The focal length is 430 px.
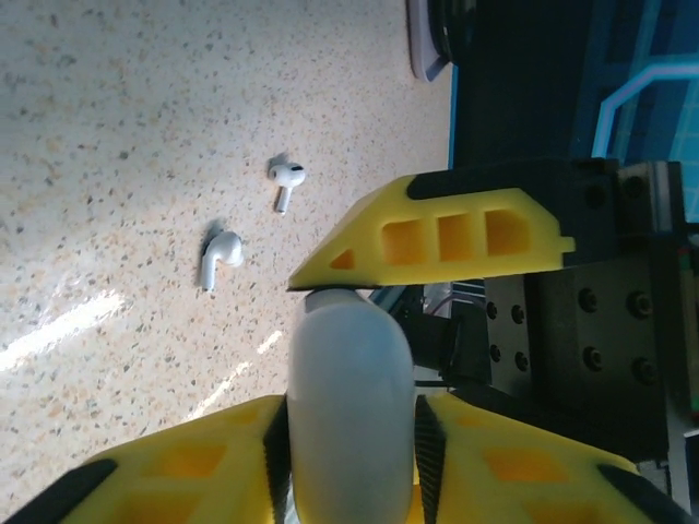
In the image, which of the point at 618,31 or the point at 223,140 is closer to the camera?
the point at 223,140

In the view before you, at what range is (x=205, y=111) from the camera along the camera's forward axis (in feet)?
0.670

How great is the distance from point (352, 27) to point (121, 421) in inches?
11.87

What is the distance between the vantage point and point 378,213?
0.099 meters

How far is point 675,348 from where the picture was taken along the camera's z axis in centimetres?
9.8

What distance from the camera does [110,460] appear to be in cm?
6.4

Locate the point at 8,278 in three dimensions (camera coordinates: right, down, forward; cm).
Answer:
(-11.3, 0.6, 13.9)

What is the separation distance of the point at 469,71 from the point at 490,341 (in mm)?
602

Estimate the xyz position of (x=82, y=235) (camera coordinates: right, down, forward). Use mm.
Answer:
(-101, -10, 159)

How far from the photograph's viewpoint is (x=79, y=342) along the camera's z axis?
0.164 meters

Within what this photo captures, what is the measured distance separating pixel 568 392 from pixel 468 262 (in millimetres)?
64

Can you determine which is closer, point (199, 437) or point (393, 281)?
point (199, 437)

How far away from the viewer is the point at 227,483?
0.190 ft

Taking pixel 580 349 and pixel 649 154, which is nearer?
pixel 580 349

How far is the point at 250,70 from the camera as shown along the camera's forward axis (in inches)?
8.99

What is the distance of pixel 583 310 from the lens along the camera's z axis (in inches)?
4.66

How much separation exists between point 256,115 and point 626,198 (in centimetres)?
18.9

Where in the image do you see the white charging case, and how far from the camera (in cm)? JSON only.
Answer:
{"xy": [346, 414], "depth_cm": 6.4}
